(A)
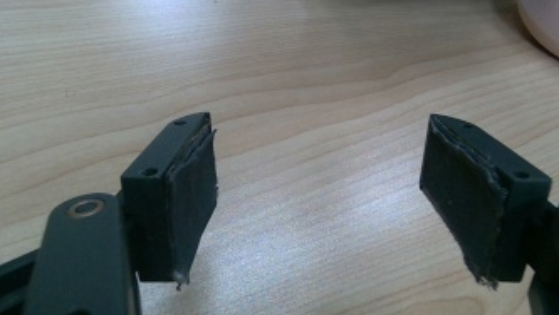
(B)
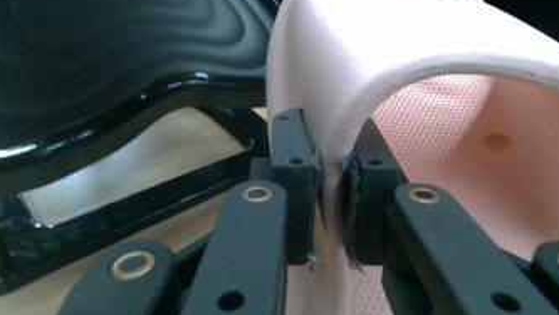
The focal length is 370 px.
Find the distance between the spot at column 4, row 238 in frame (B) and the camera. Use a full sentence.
The spot at column 4, row 238 in frame (B) has a depth from the camera of 24.8 centimetres.
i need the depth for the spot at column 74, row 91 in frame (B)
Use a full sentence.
The distance between the lens and the spot at column 74, row 91 in frame (B) is 21.7 centimetres.
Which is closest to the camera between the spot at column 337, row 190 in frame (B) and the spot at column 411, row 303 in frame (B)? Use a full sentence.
Checking the spot at column 337, row 190 in frame (B) against the spot at column 411, row 303 in frame (B), the one with less depth is the spot at column 411, row 303 in frame (B).
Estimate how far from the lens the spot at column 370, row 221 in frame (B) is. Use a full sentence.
The distance from the camera to the spot at column 370, row 221 in frame (B) is 8.3 centimetres.
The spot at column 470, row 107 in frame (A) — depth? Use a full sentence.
Measured from the camera, the spot at column 470, row 107 in frame (A) is 21.5 centimetres away.
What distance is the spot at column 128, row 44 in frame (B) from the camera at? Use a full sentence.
The estimated depth of the spot at column 128, row 44 in frame (B) from the camera is 25.5 centimetres.
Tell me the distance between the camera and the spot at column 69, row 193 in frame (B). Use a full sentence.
Relative to the camera, the spot at column 69, row 193 in frame (B) sits at a depth of 30.1 centimetres.
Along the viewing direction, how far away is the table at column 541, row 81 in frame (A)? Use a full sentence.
The depth of the table at column 541, row 81 in frame (A) is 24.7 centimetres.
